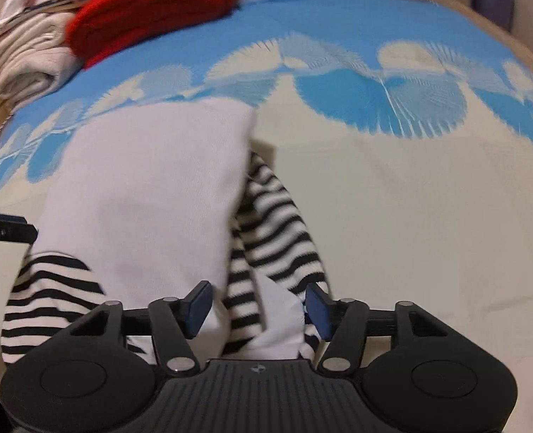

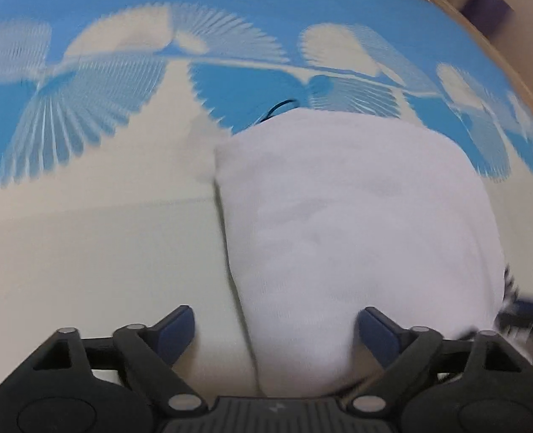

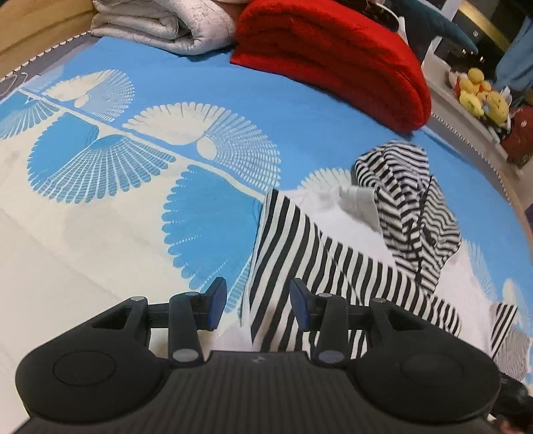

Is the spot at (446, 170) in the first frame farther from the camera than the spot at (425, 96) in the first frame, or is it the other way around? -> spot at (425, 96) in the first frame
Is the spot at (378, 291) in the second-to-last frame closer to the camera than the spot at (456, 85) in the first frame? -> Yes.
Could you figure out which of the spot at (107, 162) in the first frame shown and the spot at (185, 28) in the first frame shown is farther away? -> spot at (185, 28) in the first frame shown
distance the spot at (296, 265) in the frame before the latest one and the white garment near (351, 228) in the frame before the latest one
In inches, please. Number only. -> 1.5
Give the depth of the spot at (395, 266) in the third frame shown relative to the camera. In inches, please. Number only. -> 12.6
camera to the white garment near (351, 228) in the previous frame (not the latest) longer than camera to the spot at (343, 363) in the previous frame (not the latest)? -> Yes.
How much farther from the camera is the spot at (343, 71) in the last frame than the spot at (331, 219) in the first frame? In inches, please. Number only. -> 11.6
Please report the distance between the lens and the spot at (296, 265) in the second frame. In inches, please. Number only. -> 6.1
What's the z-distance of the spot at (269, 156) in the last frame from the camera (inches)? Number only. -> 15.1
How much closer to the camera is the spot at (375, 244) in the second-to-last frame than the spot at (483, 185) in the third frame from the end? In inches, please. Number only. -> 1.6
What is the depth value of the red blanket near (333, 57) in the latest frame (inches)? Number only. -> 19.3
